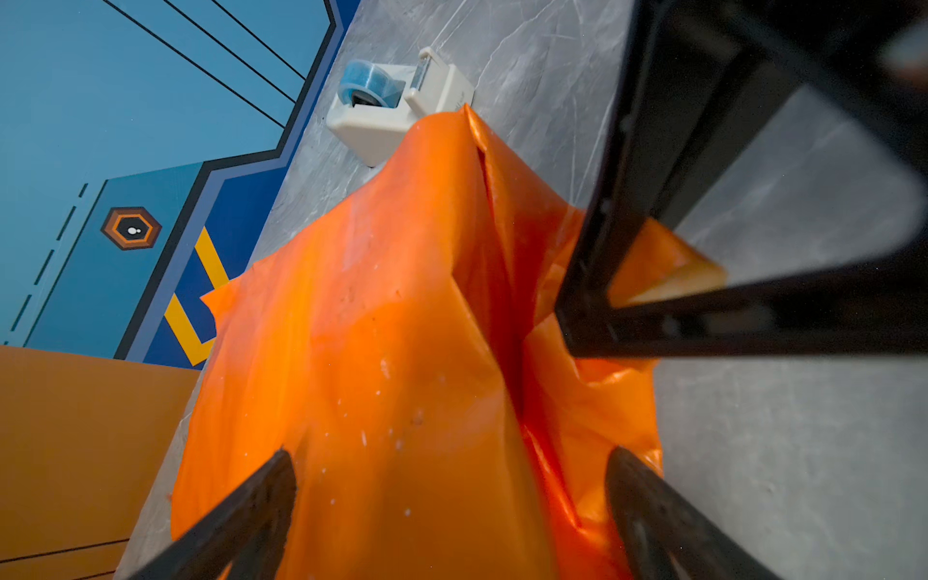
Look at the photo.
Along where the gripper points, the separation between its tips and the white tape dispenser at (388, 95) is 8.3 inches.
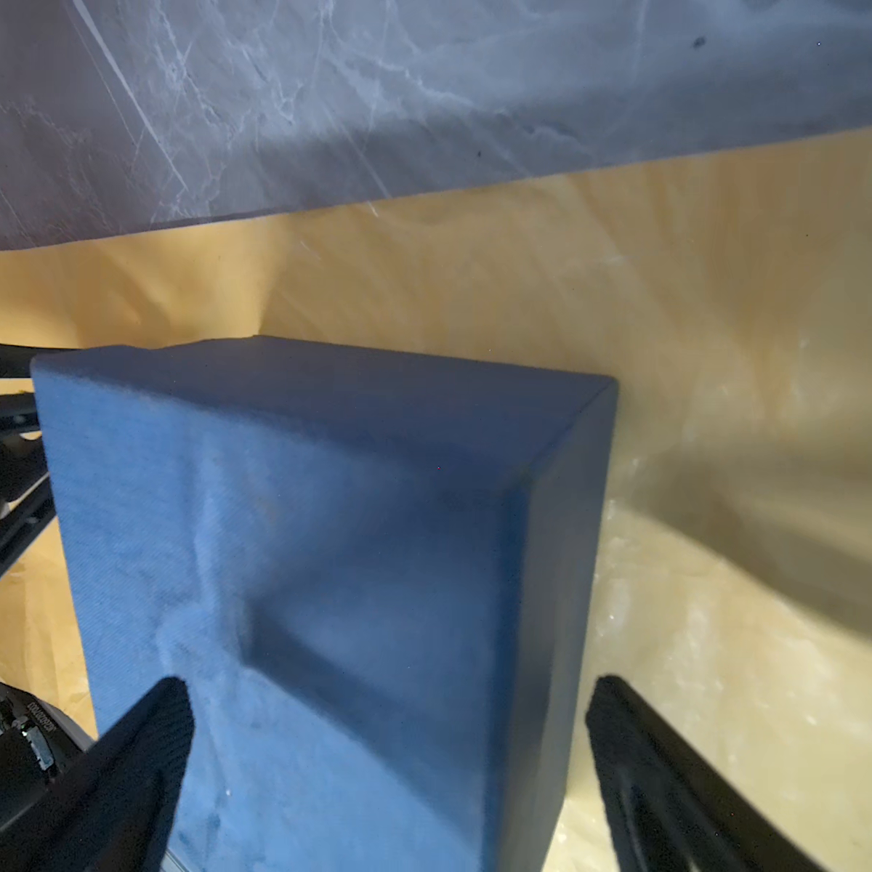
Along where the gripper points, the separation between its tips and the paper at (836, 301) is 1.3 inches.
